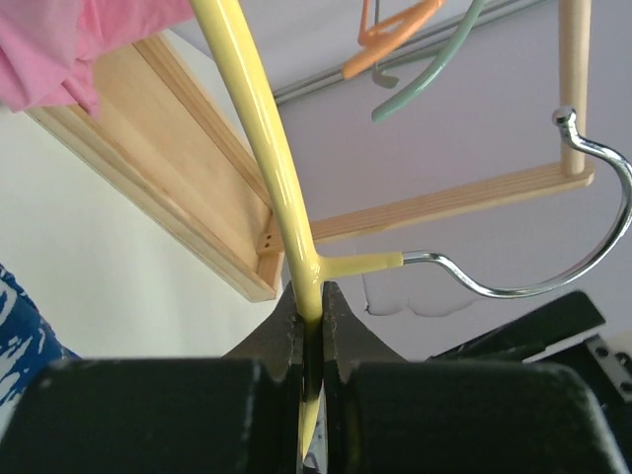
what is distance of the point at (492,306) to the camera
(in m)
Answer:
0.733 m
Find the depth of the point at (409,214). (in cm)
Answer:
64.7 cm
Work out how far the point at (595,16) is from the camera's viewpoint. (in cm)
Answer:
70.2 cm
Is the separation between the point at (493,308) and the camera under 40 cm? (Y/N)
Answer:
N
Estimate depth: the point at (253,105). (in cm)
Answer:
7.5 cm
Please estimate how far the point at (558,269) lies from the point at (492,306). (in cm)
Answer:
13.4 cm
